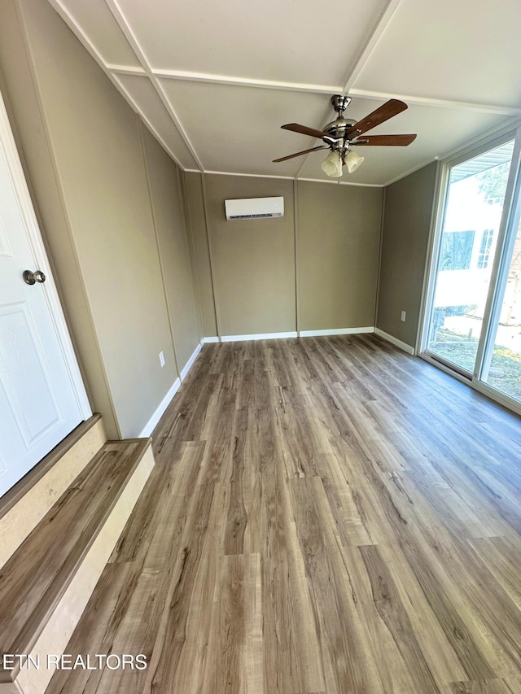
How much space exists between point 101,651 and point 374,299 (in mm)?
4712

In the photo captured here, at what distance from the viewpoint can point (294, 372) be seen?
124 inches

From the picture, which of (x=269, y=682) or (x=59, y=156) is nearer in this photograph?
(x=269, y=682)

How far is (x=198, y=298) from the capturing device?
418cm

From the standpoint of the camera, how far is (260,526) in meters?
1.33

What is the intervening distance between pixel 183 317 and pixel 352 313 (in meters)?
2.84

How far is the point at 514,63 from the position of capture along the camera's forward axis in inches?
60.8

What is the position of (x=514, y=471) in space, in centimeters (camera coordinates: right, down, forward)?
(156, 77, 160)

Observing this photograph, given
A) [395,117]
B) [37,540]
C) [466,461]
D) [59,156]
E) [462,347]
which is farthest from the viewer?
[462,347]

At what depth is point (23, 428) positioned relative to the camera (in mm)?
1190

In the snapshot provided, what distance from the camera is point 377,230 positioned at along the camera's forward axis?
414cm

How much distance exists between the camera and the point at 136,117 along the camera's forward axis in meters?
2.19

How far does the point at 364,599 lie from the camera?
40.5 inches

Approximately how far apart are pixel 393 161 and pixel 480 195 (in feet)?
3.41

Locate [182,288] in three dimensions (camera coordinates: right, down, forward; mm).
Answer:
(-1004, -757, 3352)

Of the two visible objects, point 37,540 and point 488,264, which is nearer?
point 37,540

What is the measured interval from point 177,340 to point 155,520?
6.36 ft

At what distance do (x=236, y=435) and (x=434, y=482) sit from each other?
4.33ft

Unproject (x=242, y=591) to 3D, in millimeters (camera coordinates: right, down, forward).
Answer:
(-72, 1006, 1066)

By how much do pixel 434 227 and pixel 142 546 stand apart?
12.9 feet

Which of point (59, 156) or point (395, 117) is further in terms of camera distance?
point (395, 117)

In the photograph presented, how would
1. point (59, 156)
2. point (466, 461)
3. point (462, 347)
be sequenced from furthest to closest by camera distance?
point (462, 347), point (466, 461), point (59, 156)

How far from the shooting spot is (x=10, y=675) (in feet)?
2.33
